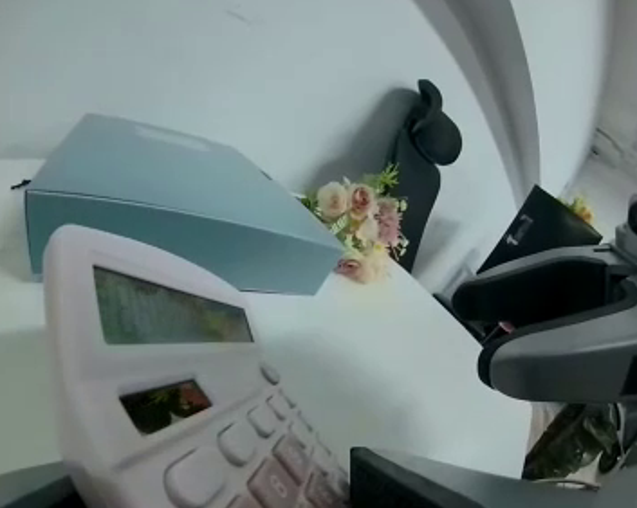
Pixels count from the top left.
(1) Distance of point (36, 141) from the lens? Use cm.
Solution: 28.2 cm
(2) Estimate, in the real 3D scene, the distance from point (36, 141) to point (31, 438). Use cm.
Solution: 46.7 cm
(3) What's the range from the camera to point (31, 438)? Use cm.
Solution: 5.7 cm
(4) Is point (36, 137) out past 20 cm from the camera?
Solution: yes
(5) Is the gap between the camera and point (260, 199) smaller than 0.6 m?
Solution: yes
